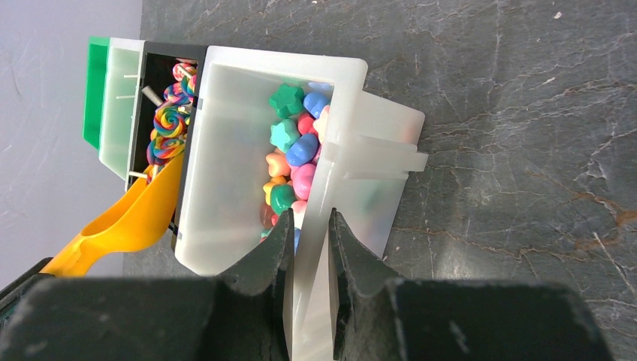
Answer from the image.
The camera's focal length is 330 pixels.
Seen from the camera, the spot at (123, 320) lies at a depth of 3.1 centimeters.
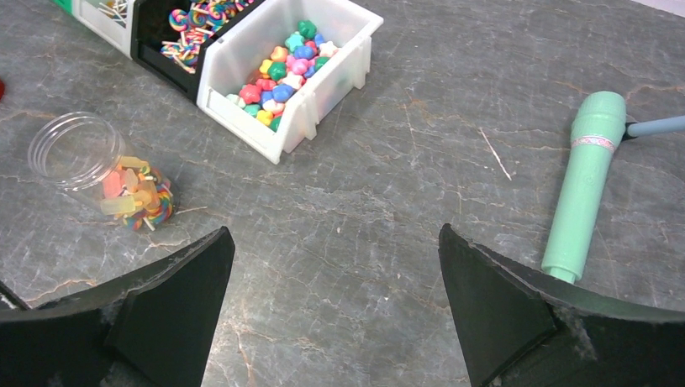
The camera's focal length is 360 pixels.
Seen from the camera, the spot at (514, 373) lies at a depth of 8.6 centimeters.
